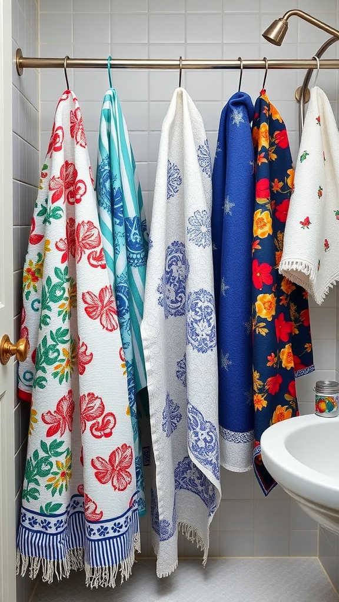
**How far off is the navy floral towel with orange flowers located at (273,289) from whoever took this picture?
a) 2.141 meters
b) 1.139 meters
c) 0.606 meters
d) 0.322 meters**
a) 2.141 meters

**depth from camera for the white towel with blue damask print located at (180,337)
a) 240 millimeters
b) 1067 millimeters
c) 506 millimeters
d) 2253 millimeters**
d) 2253 millimeters

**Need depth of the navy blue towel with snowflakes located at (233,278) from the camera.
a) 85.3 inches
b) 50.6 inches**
a) 85.3 inches

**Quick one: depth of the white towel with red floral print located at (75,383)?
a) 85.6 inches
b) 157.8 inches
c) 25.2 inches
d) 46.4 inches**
a) 85.6 inches

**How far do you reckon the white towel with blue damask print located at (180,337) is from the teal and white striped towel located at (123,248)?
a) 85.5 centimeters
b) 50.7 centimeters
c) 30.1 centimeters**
c) 30.1 centimeters

